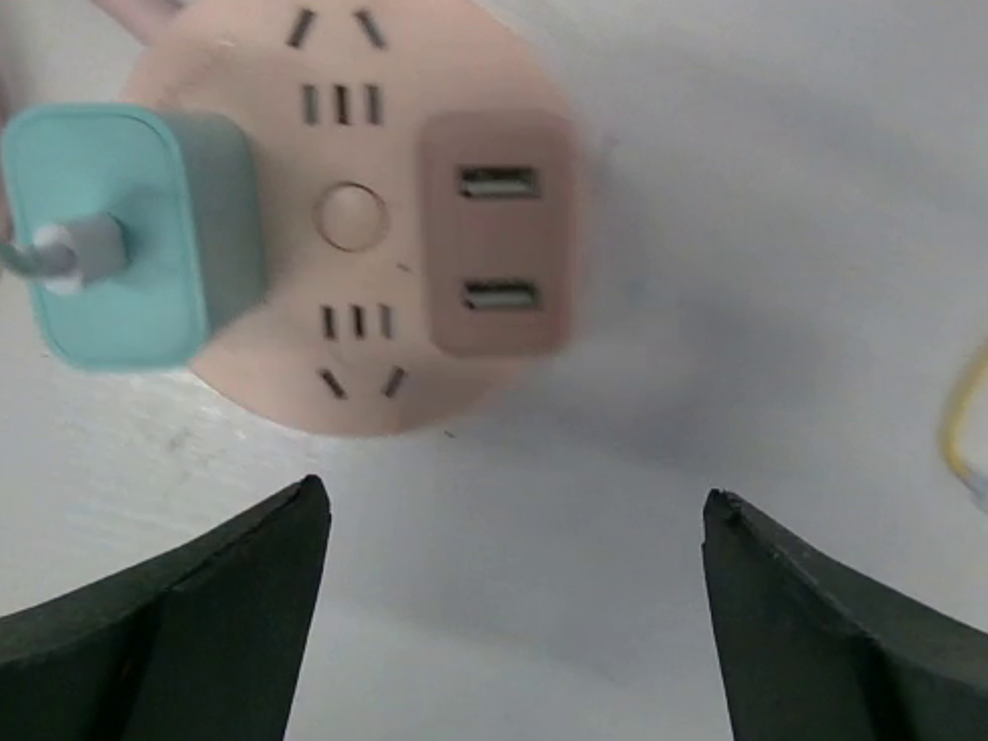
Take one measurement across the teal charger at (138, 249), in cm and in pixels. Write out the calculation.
True span ≈ 4.2 cm
Opposite edges: (120, 104), (154, 368)
Span in the image = √((154 − 120)² + (368 − 104)²) = 266 px
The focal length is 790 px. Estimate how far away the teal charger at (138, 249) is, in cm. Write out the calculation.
Depth = focal length × true span / span in the image = 790 × 4.2 / 266 = 12.5 cm
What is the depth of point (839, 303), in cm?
21.0
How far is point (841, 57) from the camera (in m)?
0.189
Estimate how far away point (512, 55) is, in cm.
16.7
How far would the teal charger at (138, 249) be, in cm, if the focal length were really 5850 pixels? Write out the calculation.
Depth = focal length × true span / span in the image = 5850 × 4.2 / 266 = 92.4 cm
